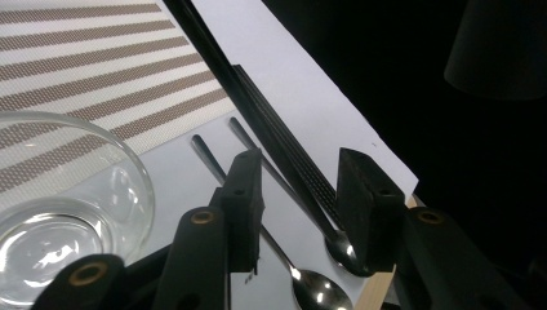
<question>Work out how far the point at (256,292) is from the camera's viewpoint. In mm, please. Format: JSON</question>
<answer>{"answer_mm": 196}</answer>
<question>Work out how far the point at (307,231) is from the camera's viewpoint. In mm, please. Format: JSON</question>
<answer>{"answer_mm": 245}</answer>
<question>Work out how far the point at (208,243) is from the camera's viewpoint. In mm, please. Format: JSON</question>
<answer>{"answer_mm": 61}</answer>
<question>Work out how far the point at (75,123) is from the camera's viewpoint. In mm, please. Format: JSON</question>
<answer>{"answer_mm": 187}</answer>
<question>Work out how far the point at (133,141) is from the camera's viewpoint. In mm, please. Format: JSON</question>
<answer>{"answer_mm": 202}</answer>
<question>Work out how far the point at (59,178) is from the camera's viewpoint. In mm, please. Format: JSON</question>
<answer>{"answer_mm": 167}</answer>
